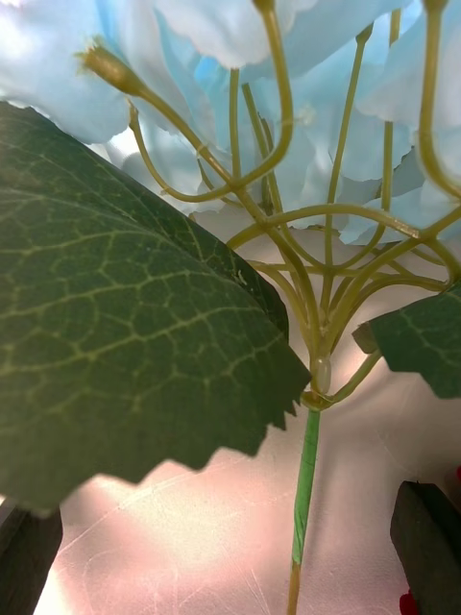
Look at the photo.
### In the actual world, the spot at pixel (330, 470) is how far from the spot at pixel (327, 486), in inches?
~0.2 inches

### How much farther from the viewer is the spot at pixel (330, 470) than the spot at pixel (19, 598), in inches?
Around 1.3 inches, I think.

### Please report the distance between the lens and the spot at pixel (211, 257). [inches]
It's 2.7 inches away.

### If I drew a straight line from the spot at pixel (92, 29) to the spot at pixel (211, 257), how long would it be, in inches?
Around 1.5 inches.

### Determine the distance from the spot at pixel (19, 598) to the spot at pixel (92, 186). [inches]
Looks like 3.3 inches.

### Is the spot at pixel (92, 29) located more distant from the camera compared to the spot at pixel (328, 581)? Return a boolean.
False

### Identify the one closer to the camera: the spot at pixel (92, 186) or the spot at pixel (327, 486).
That would be the spot at pixel (92, 186).

